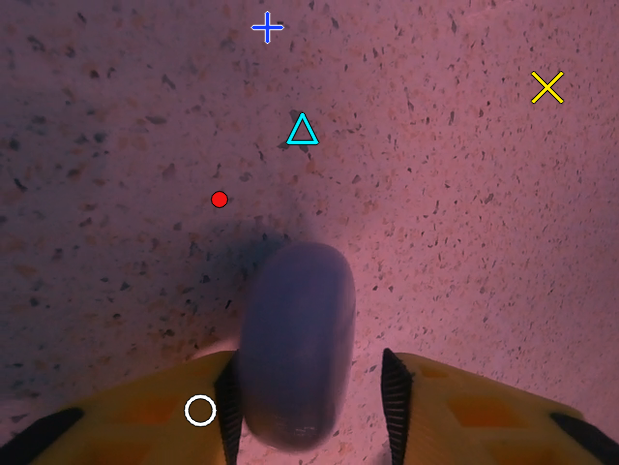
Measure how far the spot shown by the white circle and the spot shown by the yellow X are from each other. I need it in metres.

0.209

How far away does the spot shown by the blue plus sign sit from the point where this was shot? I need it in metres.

0.096

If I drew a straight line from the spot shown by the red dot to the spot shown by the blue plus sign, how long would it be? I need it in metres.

0.046

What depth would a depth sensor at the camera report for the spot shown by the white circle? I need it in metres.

0.065

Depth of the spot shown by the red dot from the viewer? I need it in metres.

0.096

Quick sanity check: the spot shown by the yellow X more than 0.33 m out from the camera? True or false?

false

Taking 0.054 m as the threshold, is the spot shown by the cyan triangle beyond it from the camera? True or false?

true

